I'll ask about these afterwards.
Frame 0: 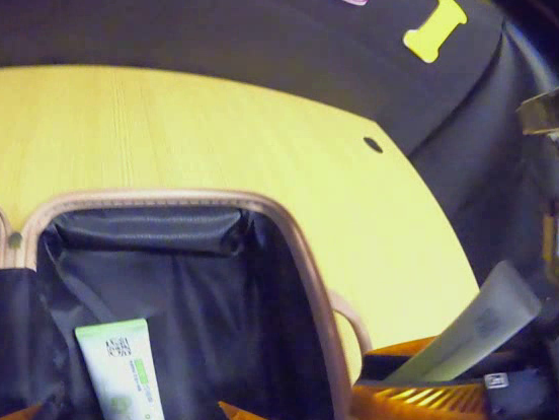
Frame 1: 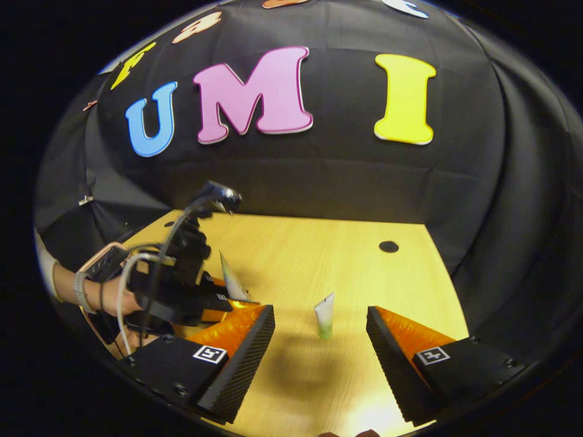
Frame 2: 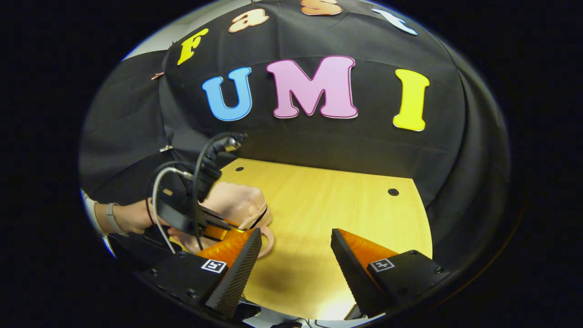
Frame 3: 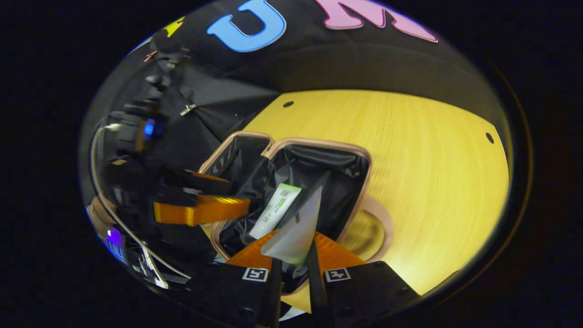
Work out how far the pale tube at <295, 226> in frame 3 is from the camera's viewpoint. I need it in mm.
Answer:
94 millimeters
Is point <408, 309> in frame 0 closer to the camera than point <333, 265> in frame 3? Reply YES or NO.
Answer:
NO
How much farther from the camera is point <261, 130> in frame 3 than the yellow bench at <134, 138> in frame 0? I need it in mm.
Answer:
223 millimeters
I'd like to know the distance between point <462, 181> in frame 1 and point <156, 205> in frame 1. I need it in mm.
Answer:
1303 millimeters
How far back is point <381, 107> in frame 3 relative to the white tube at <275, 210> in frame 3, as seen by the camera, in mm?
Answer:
85 millimeters
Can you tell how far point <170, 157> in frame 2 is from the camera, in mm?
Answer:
801 millimeters
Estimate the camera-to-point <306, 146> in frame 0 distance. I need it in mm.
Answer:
550 millimeters
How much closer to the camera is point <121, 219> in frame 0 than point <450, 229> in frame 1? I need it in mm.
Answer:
258 millimeters
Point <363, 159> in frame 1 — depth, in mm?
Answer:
448 millimeters
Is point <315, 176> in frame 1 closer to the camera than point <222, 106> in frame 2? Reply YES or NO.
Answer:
YES
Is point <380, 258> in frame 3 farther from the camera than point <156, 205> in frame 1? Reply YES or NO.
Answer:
NO
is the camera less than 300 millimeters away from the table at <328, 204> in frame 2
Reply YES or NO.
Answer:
NO
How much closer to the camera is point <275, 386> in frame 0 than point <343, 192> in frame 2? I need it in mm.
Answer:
347 millimeters
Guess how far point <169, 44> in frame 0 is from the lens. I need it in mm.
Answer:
434 millimeters
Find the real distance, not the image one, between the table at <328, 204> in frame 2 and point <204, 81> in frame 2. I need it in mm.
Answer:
997 millimeters
